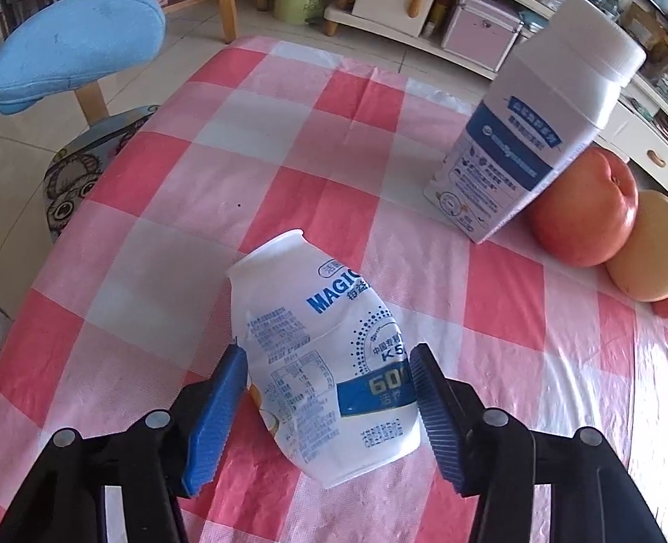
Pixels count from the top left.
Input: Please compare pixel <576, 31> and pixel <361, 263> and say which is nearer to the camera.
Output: Pixel <576, 31> is nearer.
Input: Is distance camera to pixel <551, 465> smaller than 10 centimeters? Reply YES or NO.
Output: YES
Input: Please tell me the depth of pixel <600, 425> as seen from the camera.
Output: About 14.2 centimeters from the camera.
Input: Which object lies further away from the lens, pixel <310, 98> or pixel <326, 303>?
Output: Pixel <310, 98> is further away.
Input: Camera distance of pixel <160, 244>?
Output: I'd say 14.3 centimeters.
